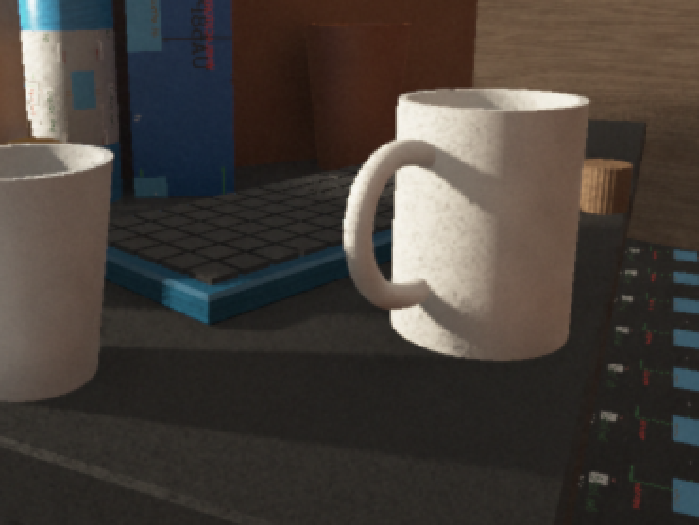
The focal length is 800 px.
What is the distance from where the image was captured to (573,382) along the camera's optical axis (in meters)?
0.297

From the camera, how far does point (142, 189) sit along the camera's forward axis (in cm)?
53.2

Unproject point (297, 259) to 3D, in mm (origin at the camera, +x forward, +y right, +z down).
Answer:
(372, -25, -2)

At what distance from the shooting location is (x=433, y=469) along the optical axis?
24.0 centimetres

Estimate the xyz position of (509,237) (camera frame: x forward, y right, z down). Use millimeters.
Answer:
(297, 55, -10)

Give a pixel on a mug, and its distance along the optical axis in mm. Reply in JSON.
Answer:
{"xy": [477, 220], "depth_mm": 295}

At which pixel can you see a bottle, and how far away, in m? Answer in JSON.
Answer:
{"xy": [67, 14], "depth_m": 0.466}

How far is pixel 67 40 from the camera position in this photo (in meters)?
0.471

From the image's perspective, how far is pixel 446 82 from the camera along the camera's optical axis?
72.5 centimetres

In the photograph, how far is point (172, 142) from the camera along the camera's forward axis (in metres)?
0.525

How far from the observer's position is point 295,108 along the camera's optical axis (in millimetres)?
653

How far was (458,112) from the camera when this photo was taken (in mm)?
286

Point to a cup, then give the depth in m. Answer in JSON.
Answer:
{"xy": [21, 261], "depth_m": 0.241}
